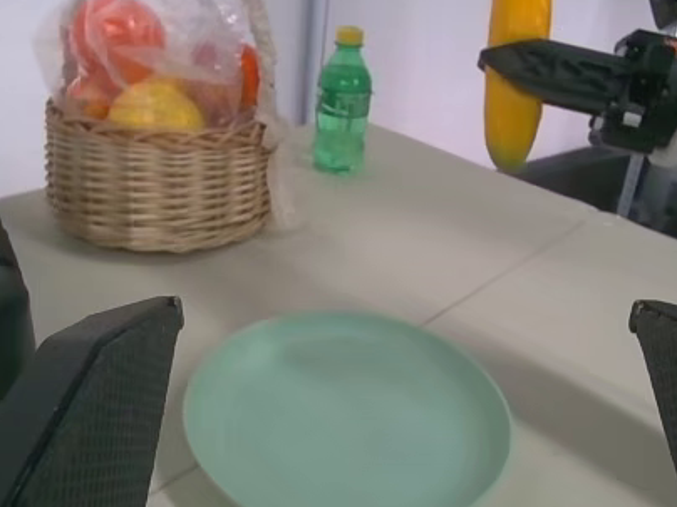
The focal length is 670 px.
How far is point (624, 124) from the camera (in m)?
0.339
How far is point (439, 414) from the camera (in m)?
0.413
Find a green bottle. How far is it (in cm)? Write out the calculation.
Position in the image: (344, 104)
Endpoints: (334, 173), (353, 27)
Apparent size = √((353 − 334)² + (173 − 27)²) = 147 px
Physical size ≈ 15.7 cm
Distance from the camera = focal length × physical size ÷ apparent size = 670 × 15.7 ÷ 147 = 71.6 cm
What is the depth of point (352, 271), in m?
0.565
